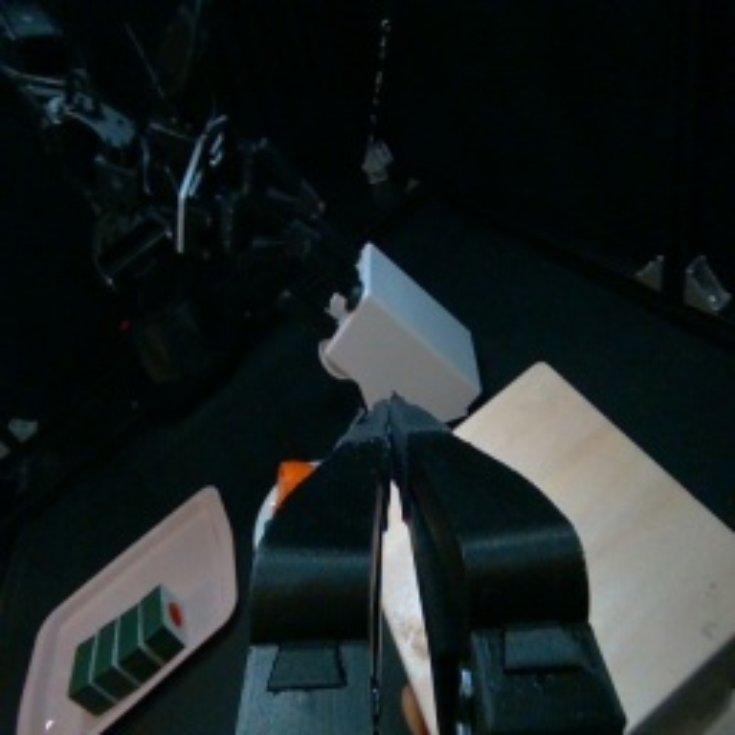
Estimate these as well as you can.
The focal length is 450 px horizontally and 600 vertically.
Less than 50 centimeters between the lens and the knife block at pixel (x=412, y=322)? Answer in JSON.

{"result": true}

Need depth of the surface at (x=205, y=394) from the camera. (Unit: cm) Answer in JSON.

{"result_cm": 54.7}

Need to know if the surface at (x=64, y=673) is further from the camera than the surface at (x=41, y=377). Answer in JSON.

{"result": false}

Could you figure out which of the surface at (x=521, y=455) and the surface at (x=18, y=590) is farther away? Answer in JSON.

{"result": "surface at (x=18, y=590)"}

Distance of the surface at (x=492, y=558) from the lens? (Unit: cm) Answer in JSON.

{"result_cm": 7.3}

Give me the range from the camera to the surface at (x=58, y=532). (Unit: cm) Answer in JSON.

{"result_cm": 50.7}

